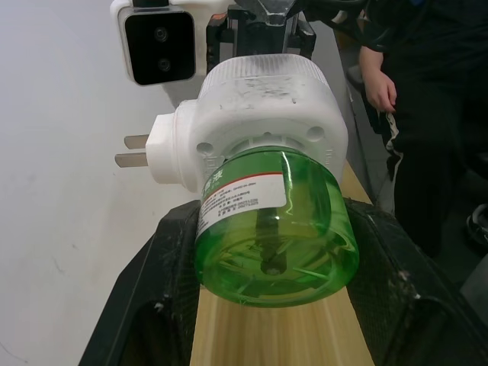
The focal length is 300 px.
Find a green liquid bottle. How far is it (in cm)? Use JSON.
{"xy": [277, 247], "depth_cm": 6.8}
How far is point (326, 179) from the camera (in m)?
0.08
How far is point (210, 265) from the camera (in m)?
0.07
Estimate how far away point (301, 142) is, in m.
0.09
